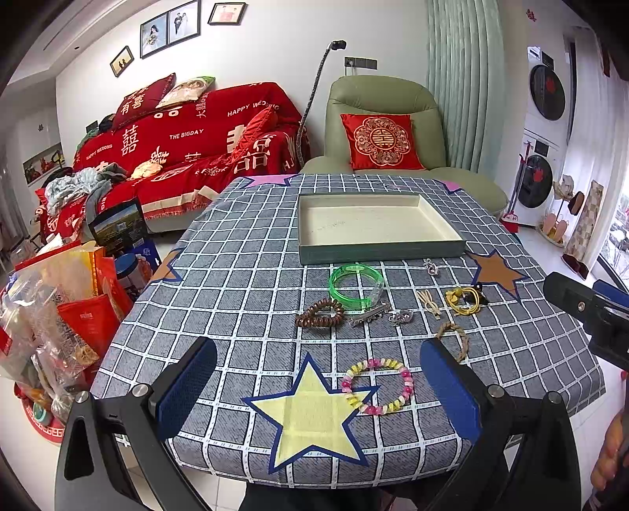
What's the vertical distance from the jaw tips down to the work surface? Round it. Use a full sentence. The fingertips are 5 in off the work surface.
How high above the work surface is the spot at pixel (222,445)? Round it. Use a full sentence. Measured up from the work surface, the spot at pixel (222,445) is at 0 in.
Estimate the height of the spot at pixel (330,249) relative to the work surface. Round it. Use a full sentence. Relative to the work surface, the height of the spot at pixel (330,249) is 1 in.
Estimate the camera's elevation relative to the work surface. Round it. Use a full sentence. The lens's height over the work surface is 9 in.
